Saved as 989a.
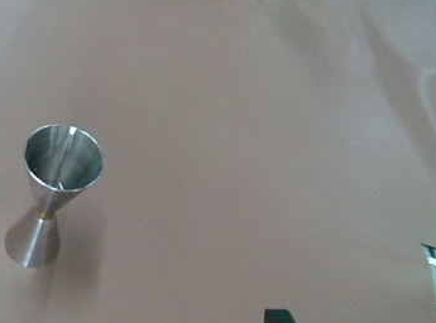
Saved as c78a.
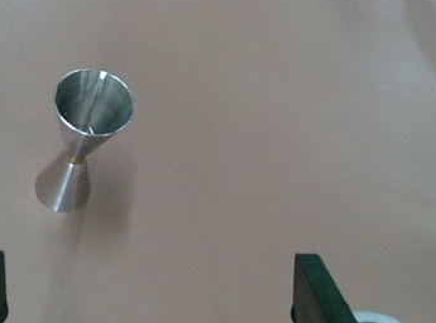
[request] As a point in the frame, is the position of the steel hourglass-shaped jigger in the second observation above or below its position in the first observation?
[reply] above
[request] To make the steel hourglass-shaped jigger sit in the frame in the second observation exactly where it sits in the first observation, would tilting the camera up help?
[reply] yes
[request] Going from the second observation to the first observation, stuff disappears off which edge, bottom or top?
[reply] bottom
